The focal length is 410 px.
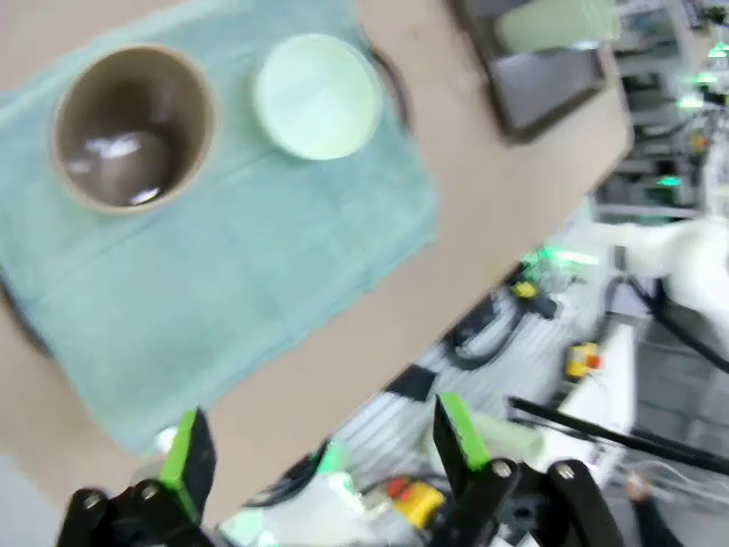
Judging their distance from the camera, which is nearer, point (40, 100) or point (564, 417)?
point (40, 100)

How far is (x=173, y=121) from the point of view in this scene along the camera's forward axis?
0.838ft

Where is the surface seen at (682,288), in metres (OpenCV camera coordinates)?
(0.601, 0.012, 0.590)

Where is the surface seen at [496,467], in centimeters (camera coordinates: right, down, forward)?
(3.6, 4.8, 9.6)

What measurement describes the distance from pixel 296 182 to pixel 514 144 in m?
0.348

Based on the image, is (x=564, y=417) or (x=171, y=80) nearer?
(x=171, y=80)

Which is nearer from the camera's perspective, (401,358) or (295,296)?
(295,296)

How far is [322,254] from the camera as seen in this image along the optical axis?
0.404 metres

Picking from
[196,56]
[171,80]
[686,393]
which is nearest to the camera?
[171,80]

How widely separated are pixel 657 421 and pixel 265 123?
358.2 centimetres

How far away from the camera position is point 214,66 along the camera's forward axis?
1.070 feet

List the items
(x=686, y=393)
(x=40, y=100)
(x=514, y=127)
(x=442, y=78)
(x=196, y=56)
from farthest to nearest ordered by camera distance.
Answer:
1. (x=686, y=393)
2. (x=514, y=127)
3. (x=442, y=78)
4. (x=196, y=56)
5. (x=40, y=100)

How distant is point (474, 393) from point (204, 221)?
65.4cm

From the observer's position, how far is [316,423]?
445 mm

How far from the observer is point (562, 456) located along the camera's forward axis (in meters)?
0.947

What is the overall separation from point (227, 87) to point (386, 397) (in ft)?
1.742

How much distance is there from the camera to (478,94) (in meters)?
0.502

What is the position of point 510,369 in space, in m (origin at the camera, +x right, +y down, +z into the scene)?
(0.345, 0.193, 0.860)

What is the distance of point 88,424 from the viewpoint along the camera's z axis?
0.315 meters

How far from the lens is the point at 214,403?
381 mm

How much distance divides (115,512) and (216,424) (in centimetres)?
32.4

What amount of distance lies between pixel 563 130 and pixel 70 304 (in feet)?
2.414

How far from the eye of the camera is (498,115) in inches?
20.70
